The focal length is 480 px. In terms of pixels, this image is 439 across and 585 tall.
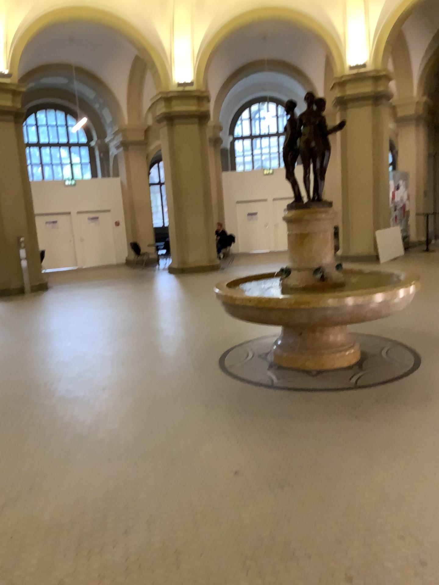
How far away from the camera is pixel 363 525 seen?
2295 mm

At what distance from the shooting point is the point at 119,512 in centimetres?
253

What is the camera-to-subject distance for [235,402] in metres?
3.90

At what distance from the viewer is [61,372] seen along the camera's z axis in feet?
16.0

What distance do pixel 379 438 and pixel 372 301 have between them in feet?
3.96

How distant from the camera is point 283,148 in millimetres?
4738

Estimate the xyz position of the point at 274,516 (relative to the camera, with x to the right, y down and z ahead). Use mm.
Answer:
(268, 1123, 2406)

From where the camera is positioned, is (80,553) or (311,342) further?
(311,342)

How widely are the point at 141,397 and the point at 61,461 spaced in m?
1.10

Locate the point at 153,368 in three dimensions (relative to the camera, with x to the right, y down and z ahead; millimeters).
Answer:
(-685, 787, 4934)

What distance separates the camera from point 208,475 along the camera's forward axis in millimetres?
2826

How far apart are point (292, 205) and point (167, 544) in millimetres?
3254

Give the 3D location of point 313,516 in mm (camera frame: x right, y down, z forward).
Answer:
(458, 1114, 2387)

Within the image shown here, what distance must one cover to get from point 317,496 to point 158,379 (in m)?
2.33

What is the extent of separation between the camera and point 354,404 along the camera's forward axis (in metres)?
3.71

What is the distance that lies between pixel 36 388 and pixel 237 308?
2.01 metres

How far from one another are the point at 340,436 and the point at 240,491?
0.89 meters

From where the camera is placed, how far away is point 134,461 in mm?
3043

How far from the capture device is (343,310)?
3914 mm
